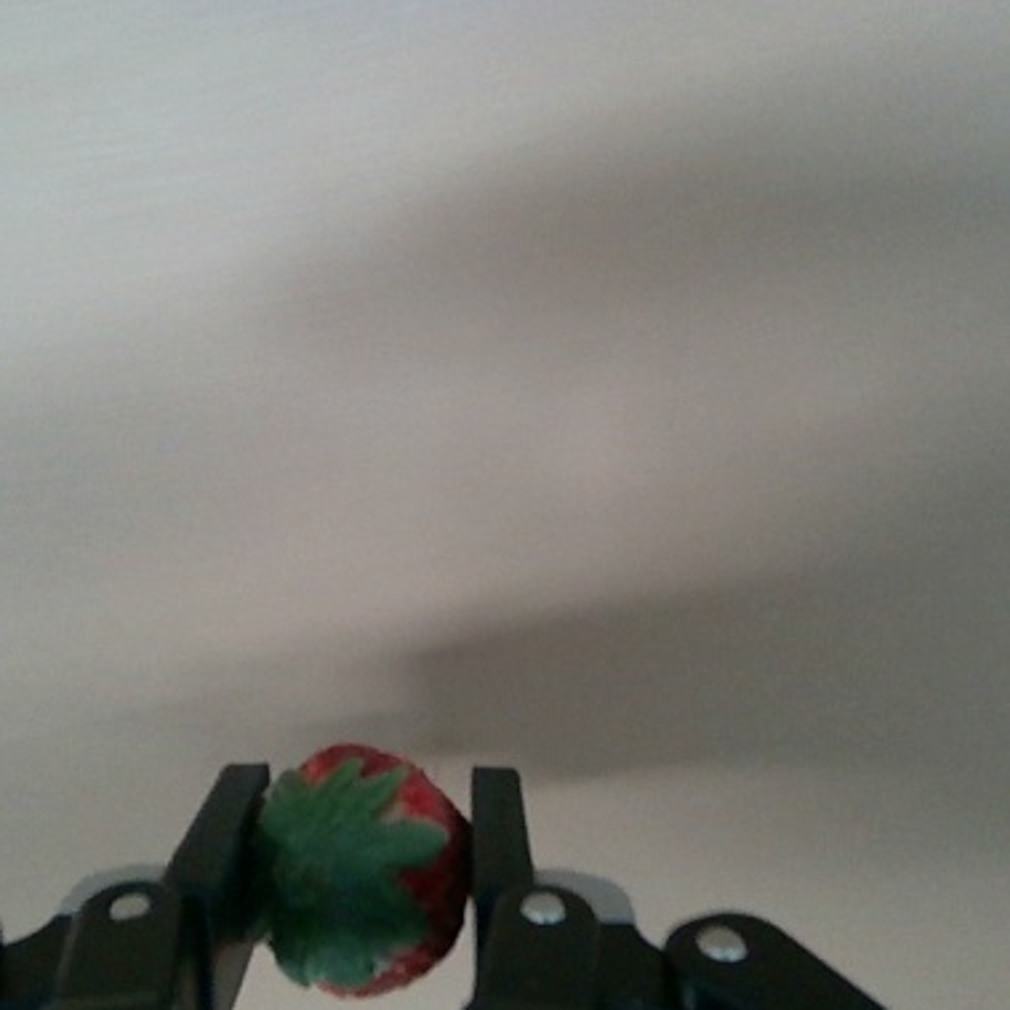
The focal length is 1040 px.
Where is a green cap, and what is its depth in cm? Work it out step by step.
Location: (355, 870)
Edges: (336, 988), (358, 760)
Apparent size = sqrt((358 - 336)^2 + (988 - 760)^2) = 229 px
Physical size: about 2.9 cm
Distance = focal length * physical size / apparent size = 1040 * 2.9 / 229 = 13.2 cm
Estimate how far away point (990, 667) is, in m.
0.18
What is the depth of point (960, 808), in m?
0.19
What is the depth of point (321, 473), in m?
0.18
